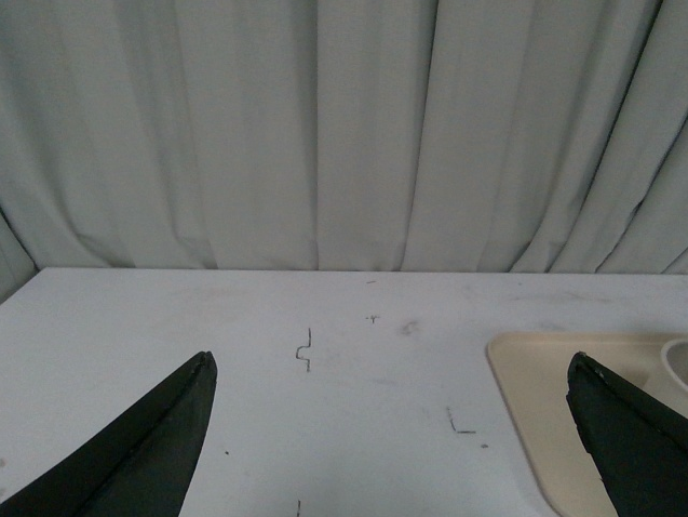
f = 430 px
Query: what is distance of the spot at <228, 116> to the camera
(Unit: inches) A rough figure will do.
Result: 19 in
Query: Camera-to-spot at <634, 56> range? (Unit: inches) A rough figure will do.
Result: 18 in
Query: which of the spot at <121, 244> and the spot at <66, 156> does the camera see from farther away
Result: the spot at <121, 244>
